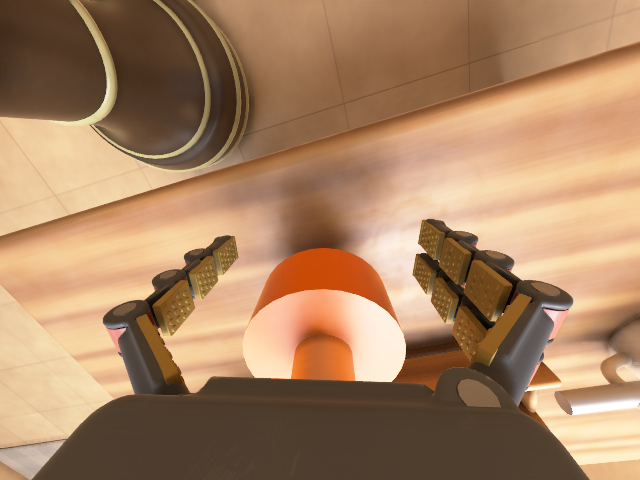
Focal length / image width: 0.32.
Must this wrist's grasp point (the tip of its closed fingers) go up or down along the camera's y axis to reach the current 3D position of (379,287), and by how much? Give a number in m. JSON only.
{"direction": "down", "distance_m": 0.025}

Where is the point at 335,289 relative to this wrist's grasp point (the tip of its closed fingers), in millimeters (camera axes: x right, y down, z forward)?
(4, 21, -47)

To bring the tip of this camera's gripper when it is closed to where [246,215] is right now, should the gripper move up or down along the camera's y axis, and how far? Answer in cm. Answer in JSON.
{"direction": "up", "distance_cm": 2.8}

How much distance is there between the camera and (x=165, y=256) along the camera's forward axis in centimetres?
23.7

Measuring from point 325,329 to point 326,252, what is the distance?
2.02 inches

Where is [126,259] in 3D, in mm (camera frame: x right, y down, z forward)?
(-203, 20, 239)

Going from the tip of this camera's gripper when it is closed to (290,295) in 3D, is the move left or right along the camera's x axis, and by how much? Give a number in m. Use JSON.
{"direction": "left", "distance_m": 0.020}

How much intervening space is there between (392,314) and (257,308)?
3.12 inches

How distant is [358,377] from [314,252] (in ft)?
0.28

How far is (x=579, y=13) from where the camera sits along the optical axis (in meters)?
0.75

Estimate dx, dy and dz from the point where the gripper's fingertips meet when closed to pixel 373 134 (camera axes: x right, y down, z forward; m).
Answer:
(0.040, -0.091, 0.018)

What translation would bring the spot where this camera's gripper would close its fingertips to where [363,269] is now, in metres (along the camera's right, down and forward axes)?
(0.025, 0.015, -0.015)

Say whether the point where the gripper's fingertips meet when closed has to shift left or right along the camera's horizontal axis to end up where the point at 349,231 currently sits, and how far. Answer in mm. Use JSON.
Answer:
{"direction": "right", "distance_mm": 24}

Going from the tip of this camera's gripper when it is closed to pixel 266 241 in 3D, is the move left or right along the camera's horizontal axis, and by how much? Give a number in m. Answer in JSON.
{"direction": "left", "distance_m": 0.057}

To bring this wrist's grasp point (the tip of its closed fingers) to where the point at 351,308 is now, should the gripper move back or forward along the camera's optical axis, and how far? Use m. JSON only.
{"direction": "back", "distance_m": 0.043}

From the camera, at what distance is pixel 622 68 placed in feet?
0.54

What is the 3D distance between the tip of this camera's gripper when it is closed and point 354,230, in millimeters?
60

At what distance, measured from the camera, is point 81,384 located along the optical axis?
159.4cm

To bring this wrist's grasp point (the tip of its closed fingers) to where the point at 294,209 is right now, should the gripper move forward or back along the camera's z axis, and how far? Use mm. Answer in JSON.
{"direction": "forward", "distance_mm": 44}

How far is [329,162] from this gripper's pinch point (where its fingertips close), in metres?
0.08
